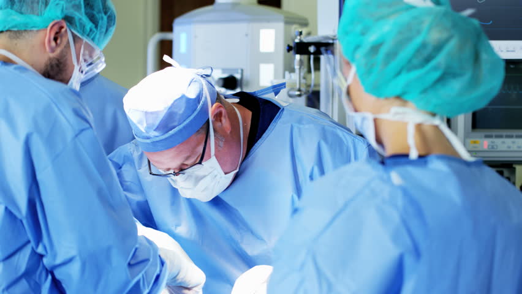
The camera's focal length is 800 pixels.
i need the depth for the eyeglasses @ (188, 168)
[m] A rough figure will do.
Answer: 1.65 meters
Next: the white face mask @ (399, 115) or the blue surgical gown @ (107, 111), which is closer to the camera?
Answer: the white face mask
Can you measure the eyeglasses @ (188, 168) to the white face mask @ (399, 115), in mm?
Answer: 580 millimeters
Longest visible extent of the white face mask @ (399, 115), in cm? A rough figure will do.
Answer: 21 centimeters
